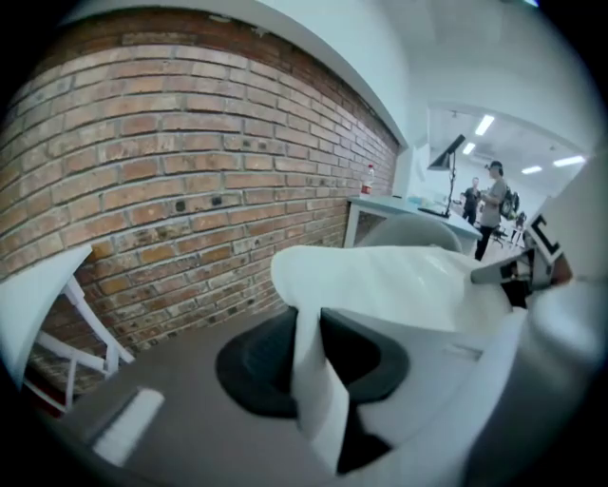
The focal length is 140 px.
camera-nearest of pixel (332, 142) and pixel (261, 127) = pixel (261, 127)
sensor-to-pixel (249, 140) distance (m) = 0.40
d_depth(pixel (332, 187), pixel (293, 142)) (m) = 0.27
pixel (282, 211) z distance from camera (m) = 0.60
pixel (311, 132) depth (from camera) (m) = 0.56
